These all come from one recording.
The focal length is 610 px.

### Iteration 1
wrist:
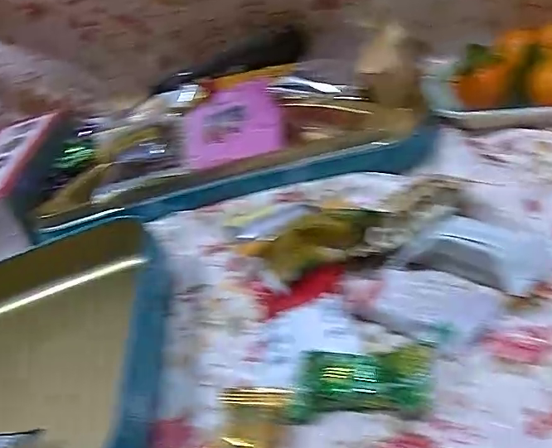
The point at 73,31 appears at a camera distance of 56.7 centimetres.

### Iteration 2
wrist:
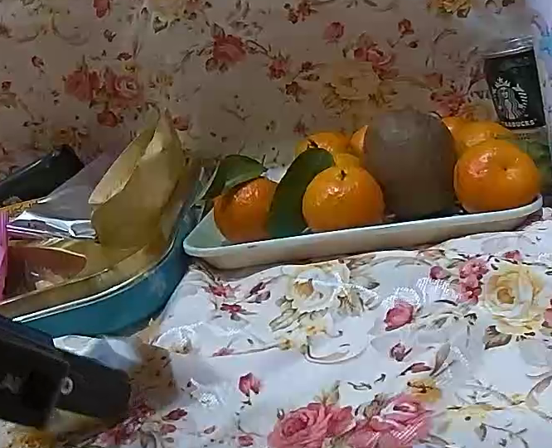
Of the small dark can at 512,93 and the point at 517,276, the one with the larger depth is the small dark can at 512,93.
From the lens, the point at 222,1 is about 38.4 centimetres away.
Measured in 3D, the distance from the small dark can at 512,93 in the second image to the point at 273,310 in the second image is 18.9 centimetres.
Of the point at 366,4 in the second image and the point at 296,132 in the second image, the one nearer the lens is the point at 366,4 in the second image.
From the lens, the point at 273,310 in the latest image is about 27.3 centimetres away.
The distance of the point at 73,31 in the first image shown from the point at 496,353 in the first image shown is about 50.3 centimetres.
